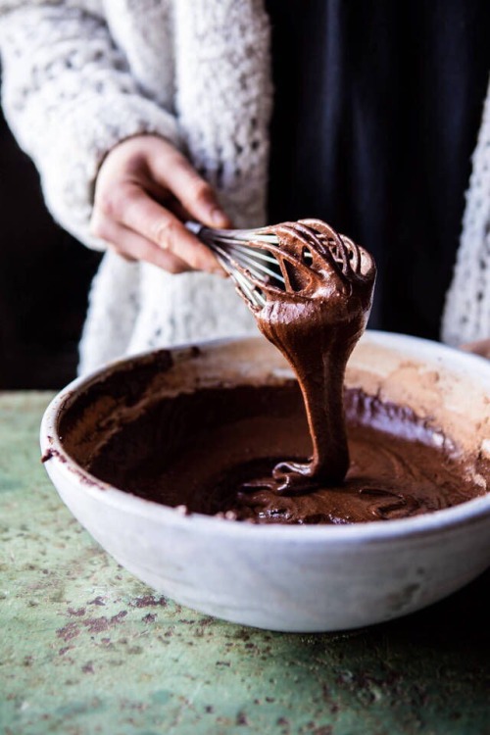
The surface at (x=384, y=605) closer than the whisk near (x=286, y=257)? Yes.
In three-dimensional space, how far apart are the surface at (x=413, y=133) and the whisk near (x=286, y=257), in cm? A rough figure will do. About 29 centimetres.
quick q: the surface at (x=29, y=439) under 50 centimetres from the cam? No.
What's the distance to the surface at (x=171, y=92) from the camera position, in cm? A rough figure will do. About 112 centimetres.
